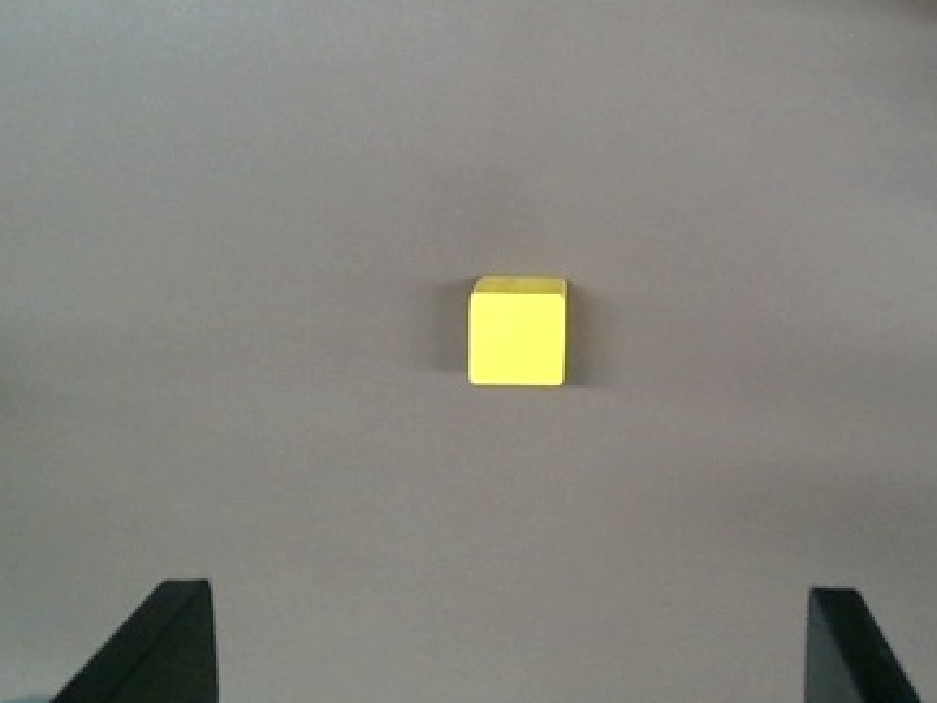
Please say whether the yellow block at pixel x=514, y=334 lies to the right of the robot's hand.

No.

